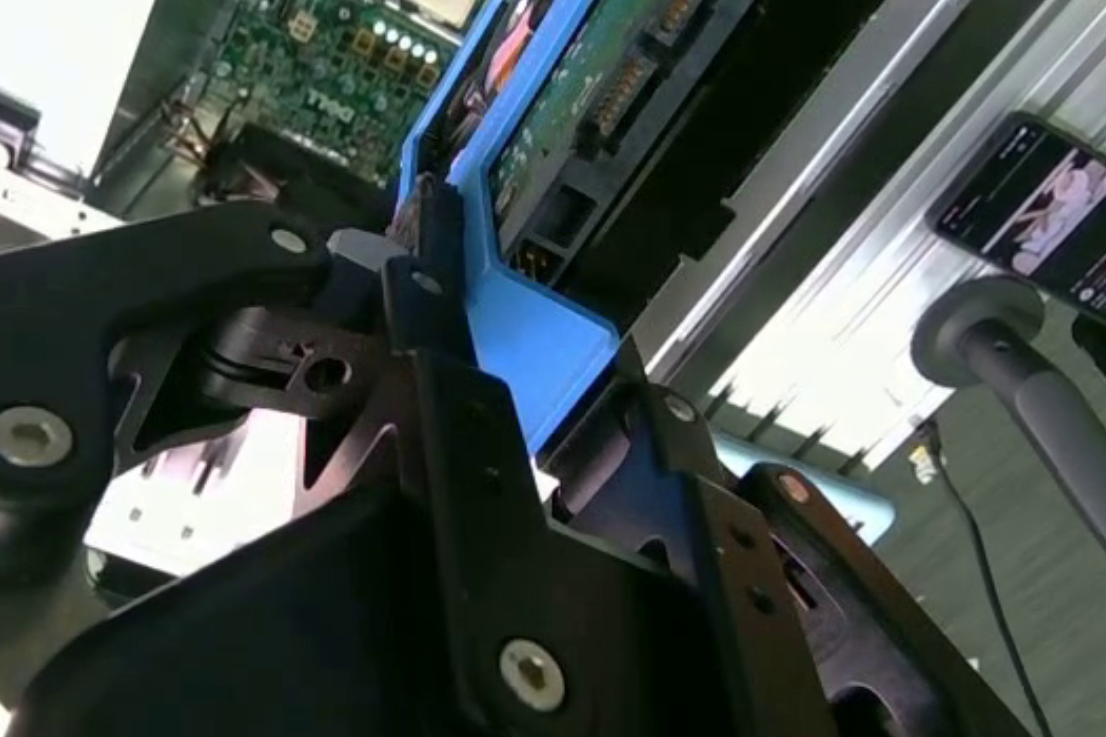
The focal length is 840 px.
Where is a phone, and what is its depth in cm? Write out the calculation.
Position in the image: (1037, 205)
Edge pixels: (1020, 277), (1088, 148)
Span in the image = sqrt((1088 - 1020)^2 + (277 - 148)^2) = 146 px
True span: about 8.1 cm
Distance from the camera = focal length * true span / span in the image = 840 * 8.1 / 146 = 46.6 cm
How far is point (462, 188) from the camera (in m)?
0.16
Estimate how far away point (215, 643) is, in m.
0.06
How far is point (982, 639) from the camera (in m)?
1.98
